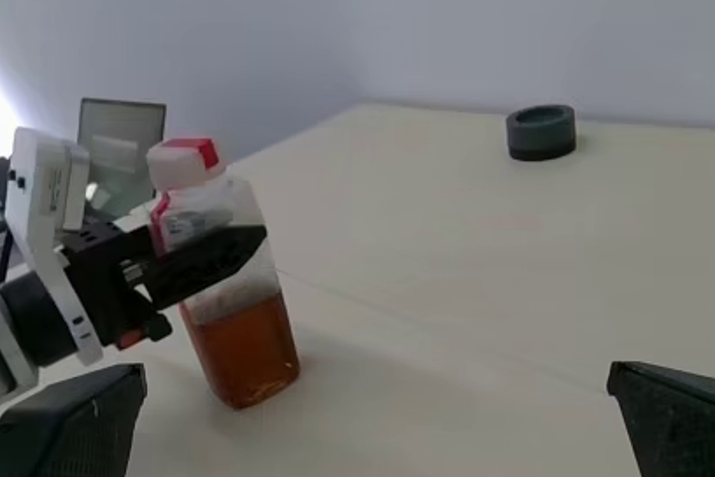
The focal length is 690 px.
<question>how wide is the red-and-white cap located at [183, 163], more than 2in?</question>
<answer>no</answer>
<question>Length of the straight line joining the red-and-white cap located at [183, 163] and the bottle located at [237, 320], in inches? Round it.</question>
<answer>~4in</answer>
